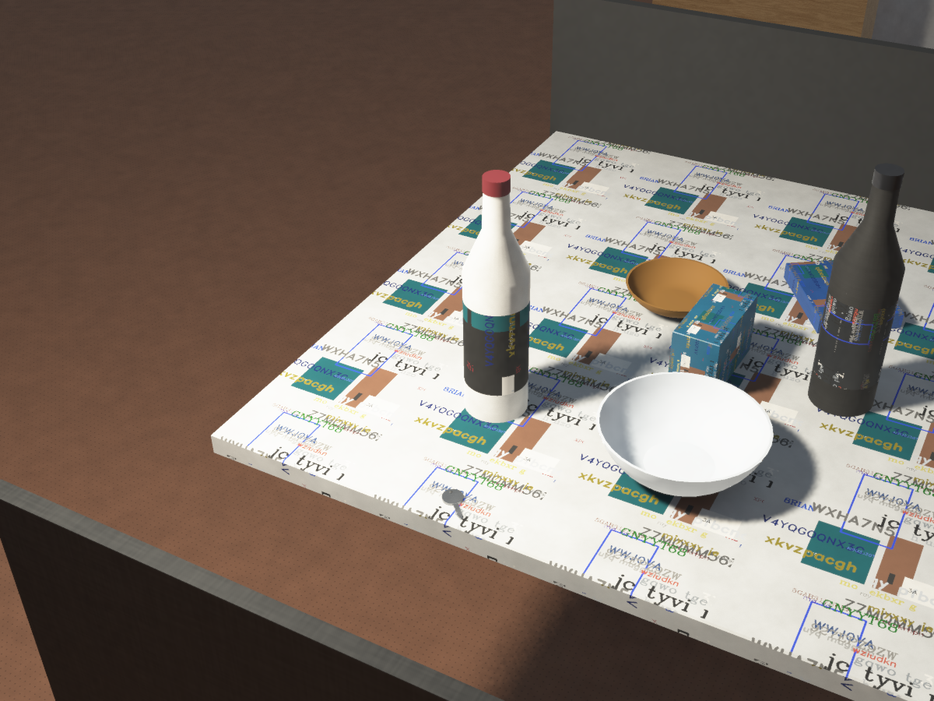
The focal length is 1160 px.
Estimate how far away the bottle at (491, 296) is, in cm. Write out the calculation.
Physical size ~ 7.4 cm
Edges: (462, 296), (529, 296)
Size in the image = 529 - 462 = 67 px
Distance = focal length * physical size / size in the image = 1160 * 7.4 / 67 = 128.1 cm
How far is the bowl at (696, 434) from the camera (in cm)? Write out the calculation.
Physical size ~ 18.5 cm
Edges: (600, 434), (773, 434)
Size in the image = 773 - 600 = 173 px
Distance = focal length * physical size / size in the image = 1160 * 18.5 / 173 = 124.0 cm
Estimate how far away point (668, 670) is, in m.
2.19
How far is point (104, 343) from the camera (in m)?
3.09
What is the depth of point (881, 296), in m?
1.27
